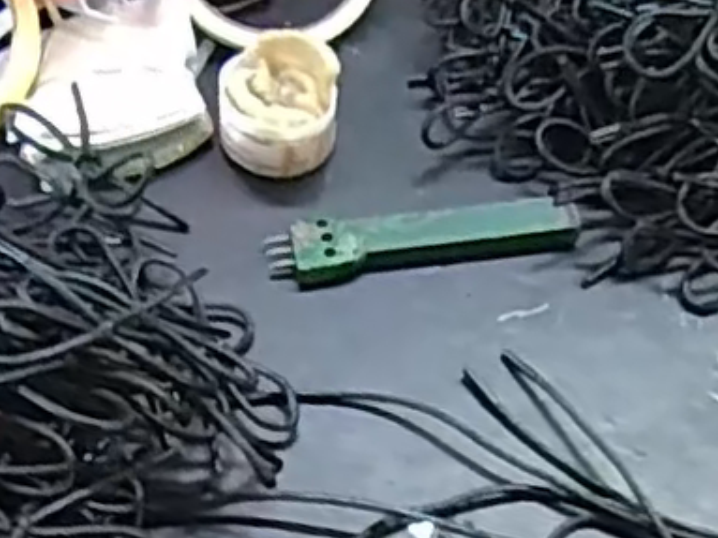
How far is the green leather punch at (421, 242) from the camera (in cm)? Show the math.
Opposite edges: (265, 260), (576, 212)
Real size ≈ 11.1 cm
Size in pixels = √((576 − 265)² + (260 − 212)²) = 315 px
Focal length ≈ 1150 px
Distance from the camera = focal length × real size / size in pixels = 1150 × 11.1 / 315 = 40.5 cm
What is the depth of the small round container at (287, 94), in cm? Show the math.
Opposite edges: (279, 29), (279, 178)
Real size ≈ 5.6 cm
Size in pixels = 178 − 29 = 149 px
Distance from the camera = focal length × real size / size in pixels = 1150 × 5.6 / 149 = 43.2 cm
